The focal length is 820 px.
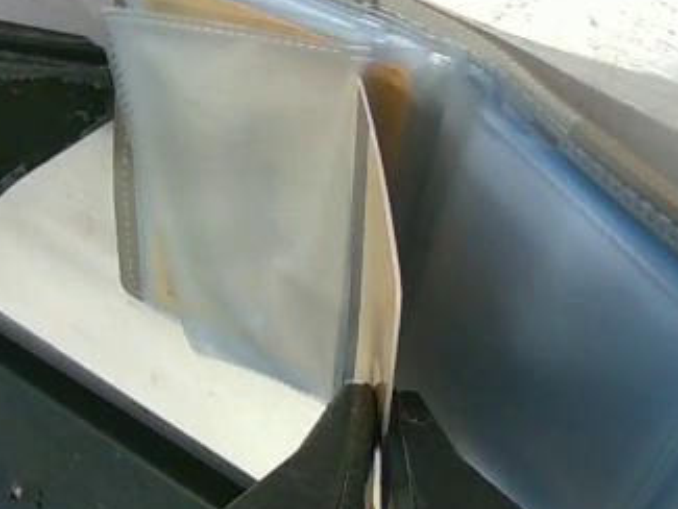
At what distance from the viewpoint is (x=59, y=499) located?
0.355 meters

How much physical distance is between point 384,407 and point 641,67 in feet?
0.211

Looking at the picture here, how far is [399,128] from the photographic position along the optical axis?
14.3cm

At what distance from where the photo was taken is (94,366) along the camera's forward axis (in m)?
0.272

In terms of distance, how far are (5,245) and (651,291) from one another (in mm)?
210

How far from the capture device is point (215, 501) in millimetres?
273

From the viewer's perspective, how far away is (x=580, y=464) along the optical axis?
0.146 m

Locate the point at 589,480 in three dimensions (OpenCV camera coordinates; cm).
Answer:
(4.6, 4.2, 14.6)

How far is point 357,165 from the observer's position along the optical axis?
150 mm

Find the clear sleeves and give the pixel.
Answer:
(257, 201)

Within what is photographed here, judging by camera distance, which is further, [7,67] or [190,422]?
[190,422]

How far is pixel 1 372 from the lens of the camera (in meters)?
0.323

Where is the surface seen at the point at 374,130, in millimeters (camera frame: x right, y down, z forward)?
(6, -22, 145)

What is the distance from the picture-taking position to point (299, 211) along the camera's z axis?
0.165 meters

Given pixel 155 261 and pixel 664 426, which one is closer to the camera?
pixel 664 426

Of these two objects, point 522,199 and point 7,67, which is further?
point 7,67

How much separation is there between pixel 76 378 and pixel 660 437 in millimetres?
225

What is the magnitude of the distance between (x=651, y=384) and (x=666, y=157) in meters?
0.036
